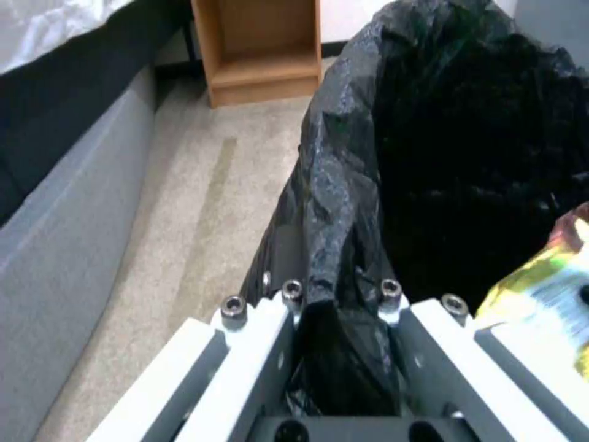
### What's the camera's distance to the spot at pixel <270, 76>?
approximately 103.0 centimetres

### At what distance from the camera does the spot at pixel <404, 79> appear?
approximately 15.7 centimetres

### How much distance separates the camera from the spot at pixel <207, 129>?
approximately 96.7 centimetres

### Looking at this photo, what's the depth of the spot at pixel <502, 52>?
approximately 15.7 centimetres

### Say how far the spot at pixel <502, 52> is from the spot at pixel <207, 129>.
approximately 91.1 centimetres

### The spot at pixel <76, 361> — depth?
approximately 46.3 centimetres

